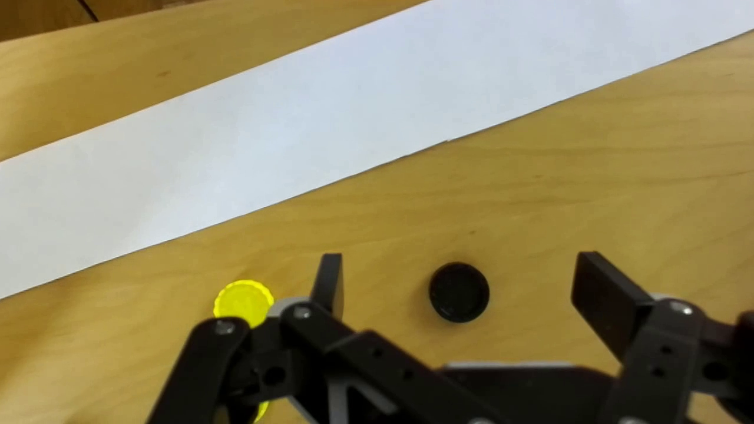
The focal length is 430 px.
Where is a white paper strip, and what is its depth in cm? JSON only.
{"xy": [330, 118], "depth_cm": 23.5}
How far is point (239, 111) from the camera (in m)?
0.237
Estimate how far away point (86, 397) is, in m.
0.242
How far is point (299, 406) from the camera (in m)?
0.112
